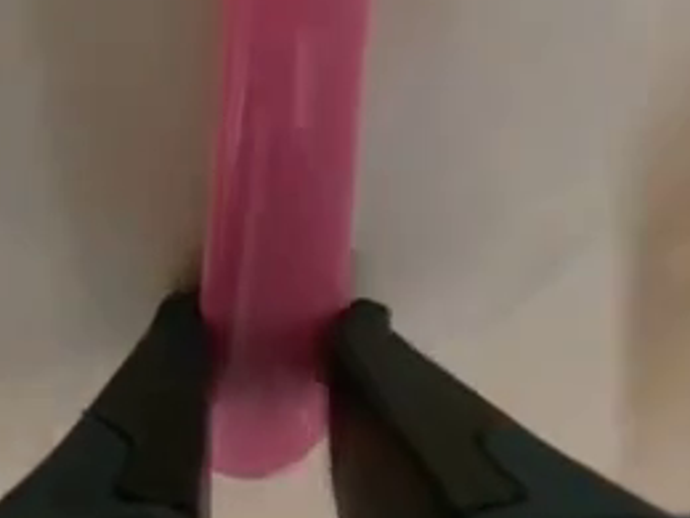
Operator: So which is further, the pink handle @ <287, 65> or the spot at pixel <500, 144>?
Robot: The spot at pixel <500, 144>
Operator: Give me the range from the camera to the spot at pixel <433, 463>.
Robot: ~7.2 centimeters
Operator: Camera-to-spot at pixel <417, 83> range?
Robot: ~9.9 centimeters
